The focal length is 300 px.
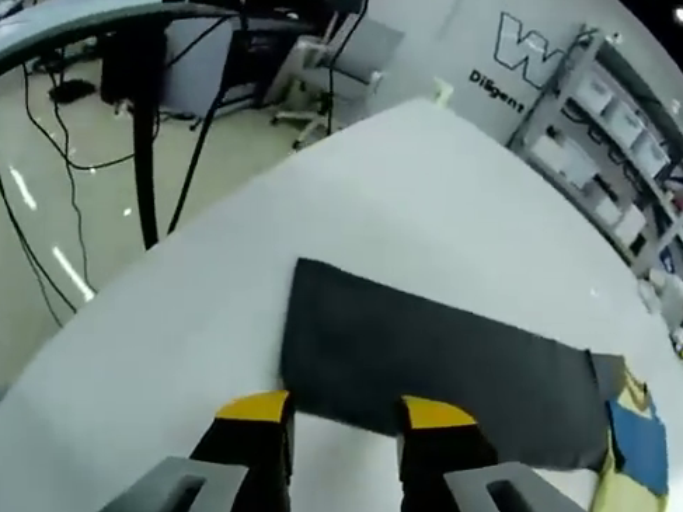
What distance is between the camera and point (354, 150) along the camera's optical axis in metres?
0.326

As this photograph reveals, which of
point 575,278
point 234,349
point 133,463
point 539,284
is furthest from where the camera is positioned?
point 575,278

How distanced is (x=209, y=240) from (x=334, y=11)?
241.0 cm

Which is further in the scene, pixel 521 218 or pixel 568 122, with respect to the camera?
pixel 568 122

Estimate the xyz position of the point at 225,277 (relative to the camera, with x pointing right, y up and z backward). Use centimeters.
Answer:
(-6.6, -1.1, -15.9)

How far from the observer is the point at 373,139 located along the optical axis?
14.67 inches

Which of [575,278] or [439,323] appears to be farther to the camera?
[575,278]

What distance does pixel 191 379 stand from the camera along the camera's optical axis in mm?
115

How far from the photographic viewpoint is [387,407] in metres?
0.139

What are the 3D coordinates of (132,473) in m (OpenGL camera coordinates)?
(-0.088, -0.089, -0.074)

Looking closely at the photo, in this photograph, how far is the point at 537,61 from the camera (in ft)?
5.403

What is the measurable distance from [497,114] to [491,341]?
2.571m

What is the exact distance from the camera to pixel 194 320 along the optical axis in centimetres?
13.5

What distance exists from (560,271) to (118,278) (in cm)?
49.9

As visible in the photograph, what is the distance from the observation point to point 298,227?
207mm

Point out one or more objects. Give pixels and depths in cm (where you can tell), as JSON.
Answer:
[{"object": "table", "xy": [173, 323], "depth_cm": 12.9}, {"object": "long dark grey template", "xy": [439, 372], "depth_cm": 16.7}, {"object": "garment", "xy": [636, 456]}]

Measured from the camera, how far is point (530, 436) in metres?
0.152

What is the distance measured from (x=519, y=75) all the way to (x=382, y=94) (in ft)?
3.993
